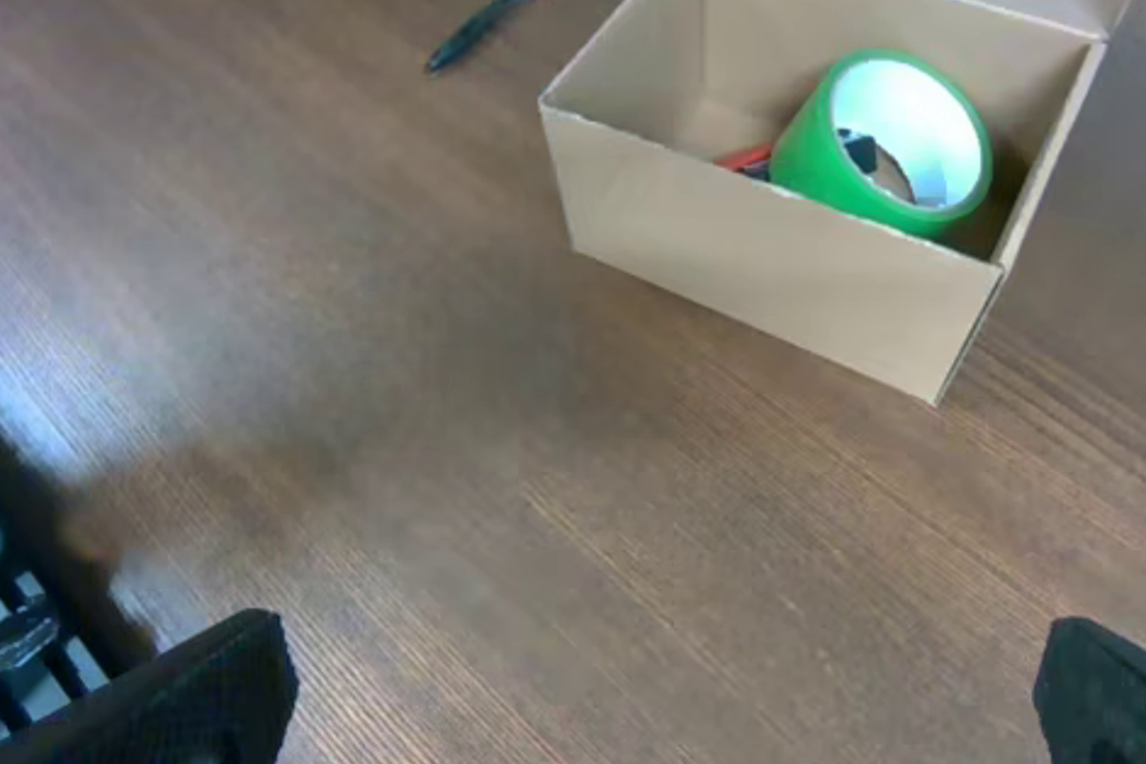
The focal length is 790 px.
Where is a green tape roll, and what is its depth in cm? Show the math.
Location: (886, 98)
Opposite edges: (805, 105), (988, 178)
Span in the image = √((988 - 805)² + (178 - 105)²) = 197 px
True span ≈ 8.7 cm
Distance from the camera = focal length × true span / span in the image = 790 × 8.7 / 197 = 34.9 cm
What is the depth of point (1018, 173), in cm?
38.8
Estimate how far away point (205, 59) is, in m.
0.493
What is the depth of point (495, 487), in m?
0.341
